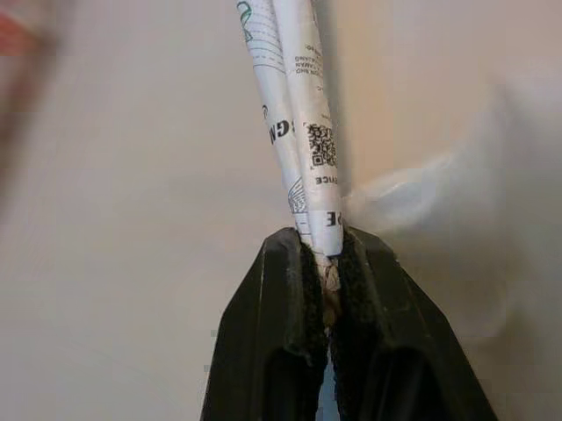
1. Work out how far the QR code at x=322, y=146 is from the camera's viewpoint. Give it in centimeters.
8.7 centimetres.
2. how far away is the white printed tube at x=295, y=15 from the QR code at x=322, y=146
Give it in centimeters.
3.8 centimetres.
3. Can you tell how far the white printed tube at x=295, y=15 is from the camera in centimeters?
9.5 centimetres.
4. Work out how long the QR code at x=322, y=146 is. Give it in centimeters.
1.0 centimetres.
